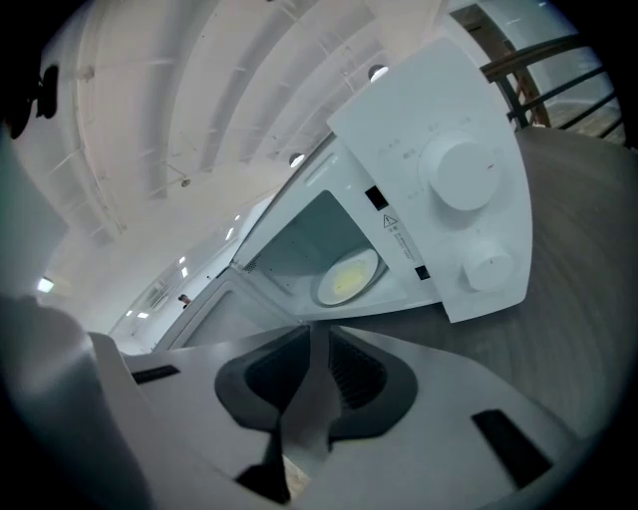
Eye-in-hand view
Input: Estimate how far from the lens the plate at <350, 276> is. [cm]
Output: 32.1 centimeters.
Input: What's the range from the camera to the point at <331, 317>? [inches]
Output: 12.6 inches.
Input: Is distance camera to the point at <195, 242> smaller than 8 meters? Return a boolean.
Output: True
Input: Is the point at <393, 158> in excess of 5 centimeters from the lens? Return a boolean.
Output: True
